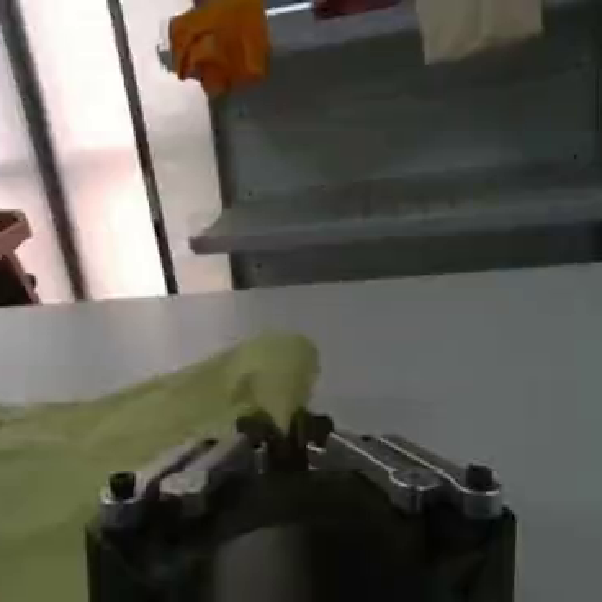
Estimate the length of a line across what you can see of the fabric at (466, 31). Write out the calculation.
Physical span ≈ 19.1 cm
Edge pixels: (421, 31), (540, 31)
Span in pixels = 540 - 421 = 119 px
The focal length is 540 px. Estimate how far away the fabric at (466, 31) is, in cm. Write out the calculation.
Distance from the camera = focal length · physical span / span in pixels = 540 · 19.1 / 119 = 86.7 cm
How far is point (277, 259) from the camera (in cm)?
147.3
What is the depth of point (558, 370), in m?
0.338
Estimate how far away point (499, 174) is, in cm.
123.8
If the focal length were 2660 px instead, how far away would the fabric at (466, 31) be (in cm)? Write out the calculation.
Distance from the camera = focal length · physical span / span in pixels = 2660 · 19.1 / 119 = 426.9 cm
